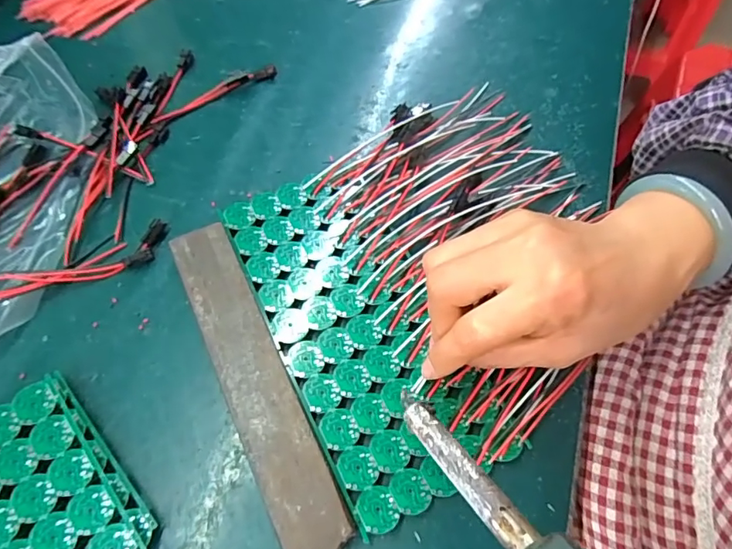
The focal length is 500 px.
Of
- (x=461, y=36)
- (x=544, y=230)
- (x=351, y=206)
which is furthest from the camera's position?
(x=461, y=36)

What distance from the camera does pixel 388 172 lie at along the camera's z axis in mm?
339

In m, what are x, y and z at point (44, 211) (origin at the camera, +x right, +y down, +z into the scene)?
(-0.217, -0.042, 0.345)

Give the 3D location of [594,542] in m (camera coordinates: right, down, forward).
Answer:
(0.138, 0.162, 0.293)

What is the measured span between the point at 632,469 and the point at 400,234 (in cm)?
20.2

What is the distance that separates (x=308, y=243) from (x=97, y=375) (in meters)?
0.144

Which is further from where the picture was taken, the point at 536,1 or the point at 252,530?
the point at 536,1

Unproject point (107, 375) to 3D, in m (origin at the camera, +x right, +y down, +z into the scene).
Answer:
(-0.147, 0.058, 0.286)

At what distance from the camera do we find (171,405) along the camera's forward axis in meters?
0.278

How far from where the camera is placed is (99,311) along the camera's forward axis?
307 mm

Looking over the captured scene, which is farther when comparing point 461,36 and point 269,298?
point 461,36

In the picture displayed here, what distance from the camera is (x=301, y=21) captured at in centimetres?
43.8

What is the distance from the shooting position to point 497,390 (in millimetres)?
266

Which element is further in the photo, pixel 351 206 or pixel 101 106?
pixel 101 106

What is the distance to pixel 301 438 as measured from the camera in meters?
0.253

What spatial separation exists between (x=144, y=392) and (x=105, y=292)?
0.243 ft

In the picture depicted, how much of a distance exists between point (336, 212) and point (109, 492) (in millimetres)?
202

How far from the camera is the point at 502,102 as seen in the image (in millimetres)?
385

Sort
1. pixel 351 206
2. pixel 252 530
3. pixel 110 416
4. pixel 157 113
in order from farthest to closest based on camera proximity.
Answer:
1. pixel 157 113
2. pixel 351 206
3. pixel 110 416
4. pixel 252 530

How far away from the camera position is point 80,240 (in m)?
0.332

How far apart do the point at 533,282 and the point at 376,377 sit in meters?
0.107

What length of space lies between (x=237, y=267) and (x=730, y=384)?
0.288 meters

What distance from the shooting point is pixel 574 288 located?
0.670 ft
